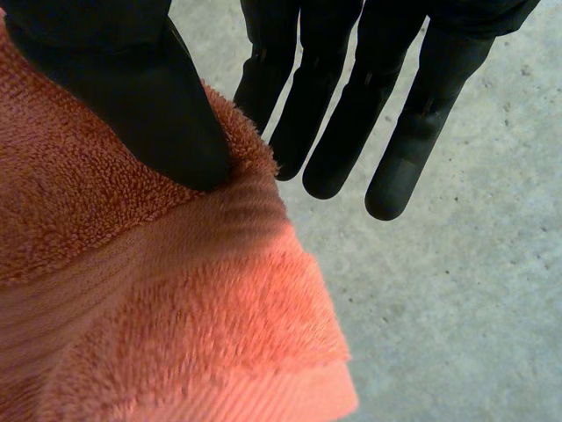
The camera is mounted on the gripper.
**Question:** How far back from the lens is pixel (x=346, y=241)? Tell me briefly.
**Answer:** In camera coordinates, pixel (x=346, y=241) has a depth of 64.2 centimetres.

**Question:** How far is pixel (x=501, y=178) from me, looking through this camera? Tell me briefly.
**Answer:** From the viewpoint of this photo, pixel (x=501, y=178) is 55.8 centimetres away.

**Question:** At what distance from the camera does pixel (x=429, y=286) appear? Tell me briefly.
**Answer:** In this image, the depth of pixel (x=429, y=286) is roughly 62.2 centimetres.

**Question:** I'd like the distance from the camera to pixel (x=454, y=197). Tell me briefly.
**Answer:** The estimated depth of pixel (x=454, y=197) from the camera is 58.3 centimetres.

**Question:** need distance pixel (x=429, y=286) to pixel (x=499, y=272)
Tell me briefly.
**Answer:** Taking depth into account, pixel (x=429, y=286) and pixel (x=499, y=272) are 11.5 centimetres apart.

